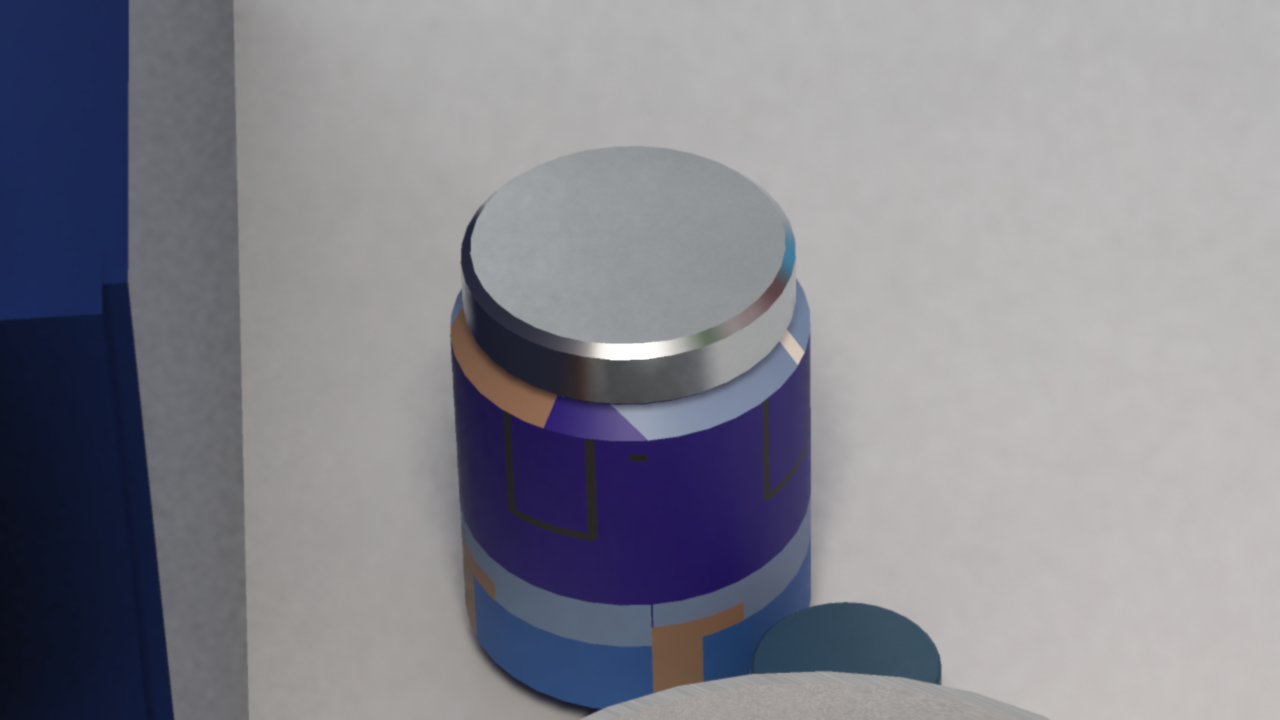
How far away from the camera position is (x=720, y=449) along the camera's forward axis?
3.468 ft

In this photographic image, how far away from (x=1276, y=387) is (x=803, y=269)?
0.356 ft

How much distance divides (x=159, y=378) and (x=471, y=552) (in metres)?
0.283

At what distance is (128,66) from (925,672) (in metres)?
0.328

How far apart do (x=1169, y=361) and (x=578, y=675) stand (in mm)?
167

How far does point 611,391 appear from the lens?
104.6 cm

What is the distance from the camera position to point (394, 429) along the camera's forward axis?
3.844 feet

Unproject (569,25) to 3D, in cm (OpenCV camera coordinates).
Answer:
(-1.6, -7.8, 128.0)

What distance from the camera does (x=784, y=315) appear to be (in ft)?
3.476

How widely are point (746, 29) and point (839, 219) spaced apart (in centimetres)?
7.3

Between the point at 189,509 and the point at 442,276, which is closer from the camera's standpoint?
the point at 189,509

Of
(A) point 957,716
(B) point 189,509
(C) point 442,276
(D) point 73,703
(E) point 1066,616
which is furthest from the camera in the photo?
(C) point 442,276

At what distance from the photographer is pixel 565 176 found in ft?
3.543

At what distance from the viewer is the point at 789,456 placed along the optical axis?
42.37 inches

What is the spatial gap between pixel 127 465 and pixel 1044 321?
453 mm

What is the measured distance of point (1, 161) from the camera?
2.527 feet

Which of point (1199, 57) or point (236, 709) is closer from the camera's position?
point (236, 709)

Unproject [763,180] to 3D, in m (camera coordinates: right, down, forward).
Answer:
(0.028, -0.040, 1.234)

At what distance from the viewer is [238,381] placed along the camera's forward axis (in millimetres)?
1163

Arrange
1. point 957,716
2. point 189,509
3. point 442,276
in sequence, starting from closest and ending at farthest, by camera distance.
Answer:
point 189,509, point 957,716, point 442,276

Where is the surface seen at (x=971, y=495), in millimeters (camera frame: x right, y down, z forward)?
(69, 28, 1152)

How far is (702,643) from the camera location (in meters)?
1.087
